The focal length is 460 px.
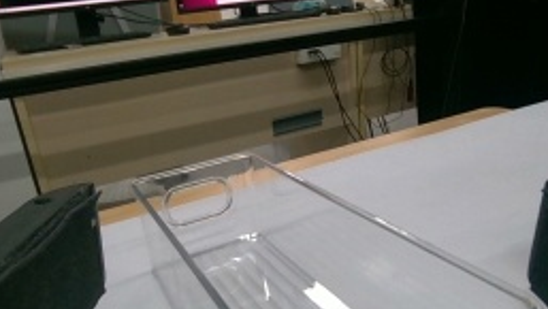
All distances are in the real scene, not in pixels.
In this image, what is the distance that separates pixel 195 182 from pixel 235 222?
55mm

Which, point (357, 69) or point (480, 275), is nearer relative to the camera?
point (480, 275)

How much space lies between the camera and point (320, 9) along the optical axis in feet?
6.040

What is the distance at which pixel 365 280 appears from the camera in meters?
0.264

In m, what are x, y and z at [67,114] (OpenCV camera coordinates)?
(-0.616, -0.120, 1.366)

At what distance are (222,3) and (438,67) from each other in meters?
0.866

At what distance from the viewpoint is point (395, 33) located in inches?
57.38

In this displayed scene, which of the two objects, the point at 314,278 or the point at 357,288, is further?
the point at 314,278

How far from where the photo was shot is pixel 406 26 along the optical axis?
1.471 metres

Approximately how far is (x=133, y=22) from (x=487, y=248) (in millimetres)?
1992

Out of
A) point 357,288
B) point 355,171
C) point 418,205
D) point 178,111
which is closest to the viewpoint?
point 357,288

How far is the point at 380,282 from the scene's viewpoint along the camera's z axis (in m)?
0.251

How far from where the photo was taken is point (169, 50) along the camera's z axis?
1.454m

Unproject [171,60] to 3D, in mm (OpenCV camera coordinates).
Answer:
(-259, -236, 1171)

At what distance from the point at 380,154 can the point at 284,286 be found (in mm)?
287

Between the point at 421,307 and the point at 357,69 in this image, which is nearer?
the point at 421,307

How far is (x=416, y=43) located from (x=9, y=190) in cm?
135.2

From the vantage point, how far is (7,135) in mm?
1284

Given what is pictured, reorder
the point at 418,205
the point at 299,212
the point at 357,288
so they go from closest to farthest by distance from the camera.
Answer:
the point at 357,288 < the point at 299,212 < the point at 418,205

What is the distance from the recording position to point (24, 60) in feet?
4.203

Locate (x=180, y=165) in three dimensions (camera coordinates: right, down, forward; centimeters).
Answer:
(-32.5, 3.8, 159.3)

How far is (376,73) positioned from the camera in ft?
6.077

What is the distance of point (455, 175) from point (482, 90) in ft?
4.180
